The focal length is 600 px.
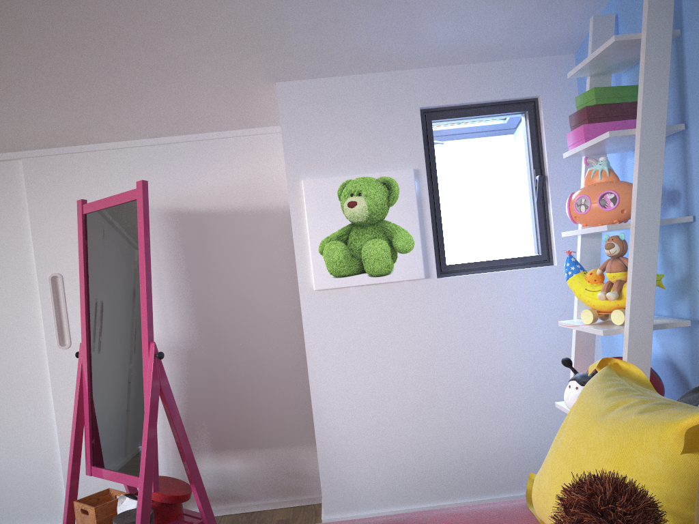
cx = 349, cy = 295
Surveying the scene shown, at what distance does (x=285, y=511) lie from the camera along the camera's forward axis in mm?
2784

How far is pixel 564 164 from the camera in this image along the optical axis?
2456mm

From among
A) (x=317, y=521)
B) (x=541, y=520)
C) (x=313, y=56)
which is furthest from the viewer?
(x=317, y=521)

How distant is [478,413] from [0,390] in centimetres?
216

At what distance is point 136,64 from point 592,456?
6.47ft

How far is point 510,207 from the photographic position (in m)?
2.52

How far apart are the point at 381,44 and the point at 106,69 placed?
3.29ft

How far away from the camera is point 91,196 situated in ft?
9.00

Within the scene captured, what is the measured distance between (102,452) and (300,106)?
1.59m

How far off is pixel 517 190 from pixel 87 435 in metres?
2.04

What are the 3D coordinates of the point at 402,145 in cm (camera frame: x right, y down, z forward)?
(21, -60, 243)

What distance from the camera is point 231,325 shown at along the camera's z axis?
9.16 feet

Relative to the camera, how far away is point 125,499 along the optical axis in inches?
93.6

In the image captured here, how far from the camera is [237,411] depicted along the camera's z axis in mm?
2808

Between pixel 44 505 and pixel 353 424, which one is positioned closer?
pixel 353 424

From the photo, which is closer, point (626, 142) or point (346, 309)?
point (626, 142)

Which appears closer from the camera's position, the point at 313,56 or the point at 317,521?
the point at 313,56

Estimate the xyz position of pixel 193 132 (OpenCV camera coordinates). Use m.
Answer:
(-0.70, -0.73, 2.72)

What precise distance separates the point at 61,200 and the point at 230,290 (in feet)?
2.82

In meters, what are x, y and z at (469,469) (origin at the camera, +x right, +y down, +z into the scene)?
(0.50, 0.72, 2.49)

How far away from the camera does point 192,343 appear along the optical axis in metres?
2.79

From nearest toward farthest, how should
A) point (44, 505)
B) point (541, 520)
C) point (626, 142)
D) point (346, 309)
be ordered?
1. point (541, 520)
2. point (626, 142)
3. point (346, 309)
4. point (44, 505)

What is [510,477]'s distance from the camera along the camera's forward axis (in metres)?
2.50
